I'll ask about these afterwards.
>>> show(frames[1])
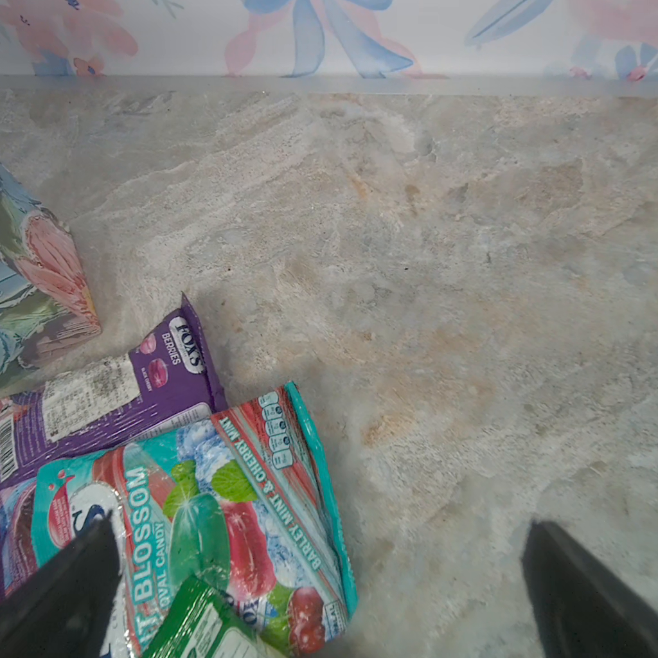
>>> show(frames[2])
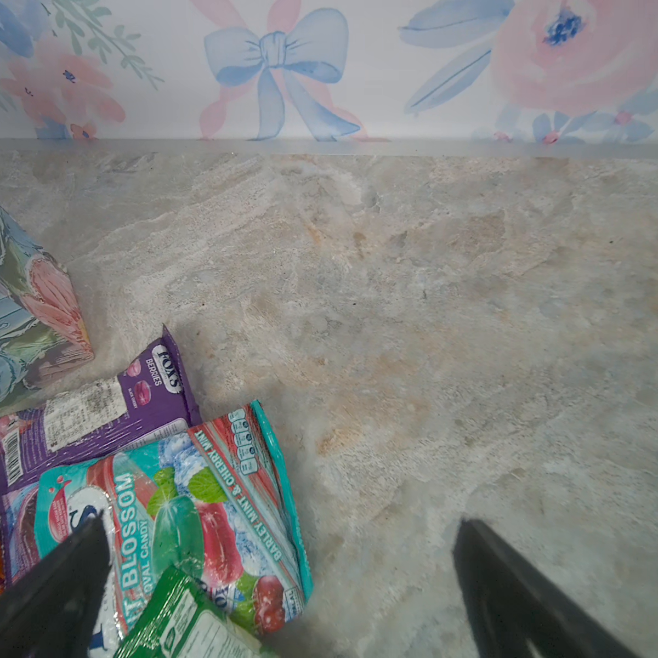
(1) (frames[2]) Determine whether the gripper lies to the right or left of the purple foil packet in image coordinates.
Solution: right
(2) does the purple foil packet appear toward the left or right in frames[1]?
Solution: left
